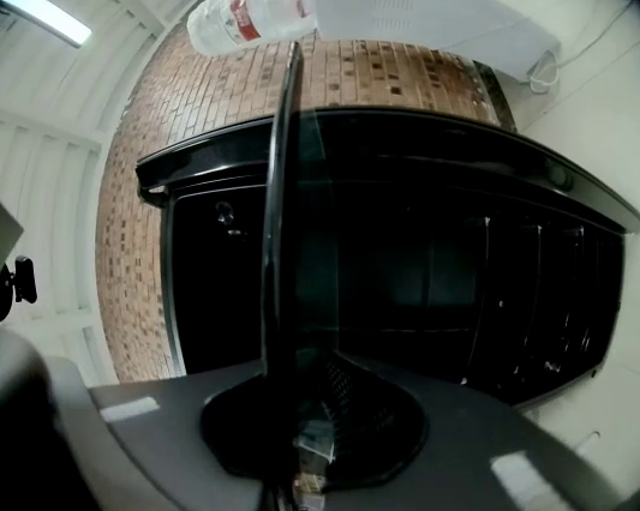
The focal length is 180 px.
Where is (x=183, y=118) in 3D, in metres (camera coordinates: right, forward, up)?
(-0.653, 0.633, 0.669)

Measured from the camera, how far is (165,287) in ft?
0.730

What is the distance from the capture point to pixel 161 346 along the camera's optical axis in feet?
2.137

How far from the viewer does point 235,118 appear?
1.939 feet

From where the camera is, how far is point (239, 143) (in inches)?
5.69

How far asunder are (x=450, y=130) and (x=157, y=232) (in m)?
0.975

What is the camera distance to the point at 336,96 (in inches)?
21.12

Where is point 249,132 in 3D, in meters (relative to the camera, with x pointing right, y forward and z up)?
(-0.061, 0.136, 0.107)

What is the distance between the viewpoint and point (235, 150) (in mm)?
151

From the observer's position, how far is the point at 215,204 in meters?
0.233

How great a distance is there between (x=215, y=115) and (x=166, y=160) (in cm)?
71.3

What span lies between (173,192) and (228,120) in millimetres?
613

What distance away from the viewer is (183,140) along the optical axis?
15.2 cm

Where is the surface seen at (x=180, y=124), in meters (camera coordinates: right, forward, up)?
(-0.658, 0.634, 0.634)

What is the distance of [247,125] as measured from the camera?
0.433 ft
